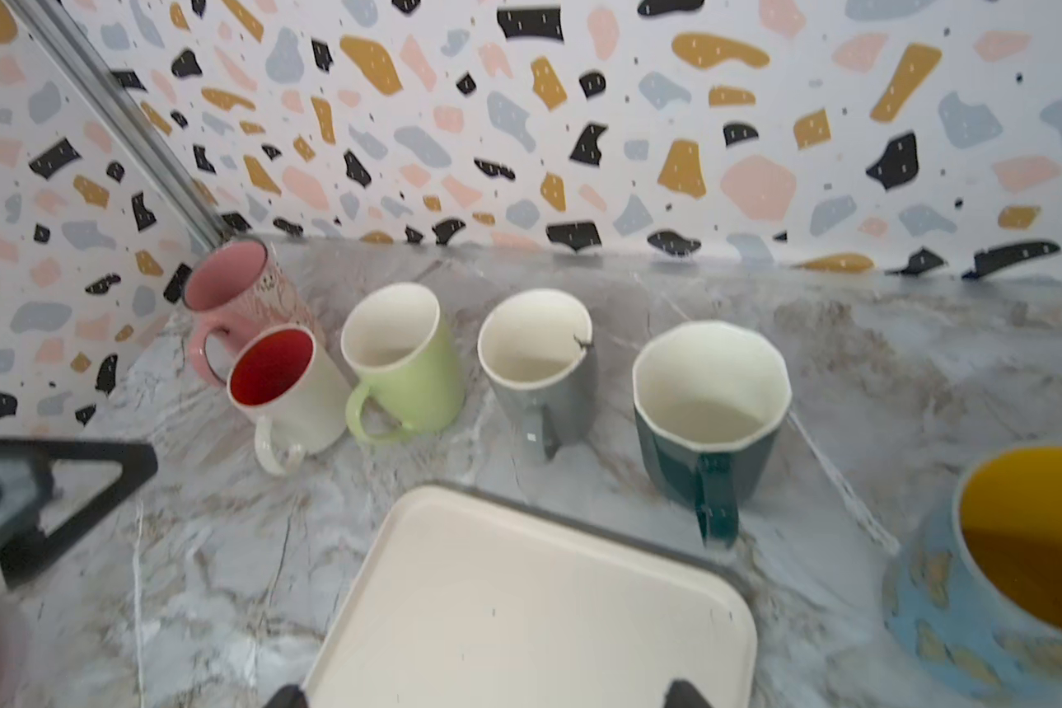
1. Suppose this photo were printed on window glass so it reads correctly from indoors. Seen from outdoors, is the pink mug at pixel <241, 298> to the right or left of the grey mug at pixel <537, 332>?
Right
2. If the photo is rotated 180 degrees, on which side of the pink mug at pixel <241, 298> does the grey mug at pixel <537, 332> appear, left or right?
Left
